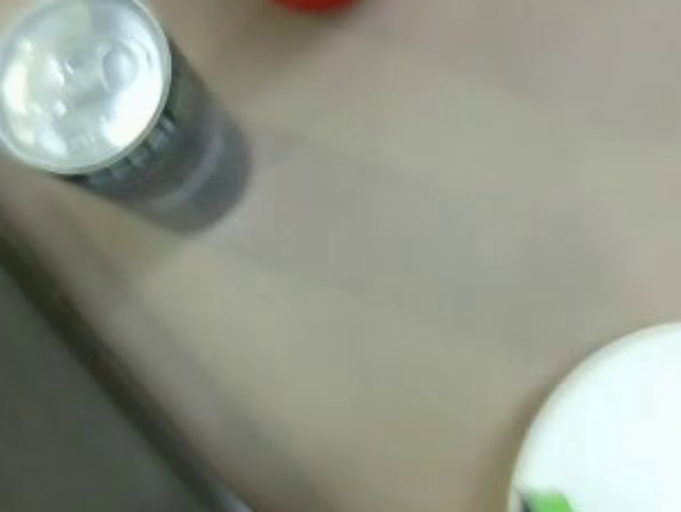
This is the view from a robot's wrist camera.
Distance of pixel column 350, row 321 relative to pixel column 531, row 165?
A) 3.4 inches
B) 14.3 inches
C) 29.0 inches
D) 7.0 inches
A) 3.4 inches
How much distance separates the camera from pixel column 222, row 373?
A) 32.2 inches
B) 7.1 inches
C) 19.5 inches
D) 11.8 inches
D) 11.8 inches
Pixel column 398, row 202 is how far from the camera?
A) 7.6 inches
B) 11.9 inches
B) 11.9 inches
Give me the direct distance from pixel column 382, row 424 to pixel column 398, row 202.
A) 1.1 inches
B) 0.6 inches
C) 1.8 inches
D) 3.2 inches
D) 3.2 inches
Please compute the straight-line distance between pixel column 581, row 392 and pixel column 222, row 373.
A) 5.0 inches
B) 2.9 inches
A) 5.0 inches
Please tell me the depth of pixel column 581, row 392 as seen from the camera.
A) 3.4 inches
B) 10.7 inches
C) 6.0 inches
B) 10.7 inches
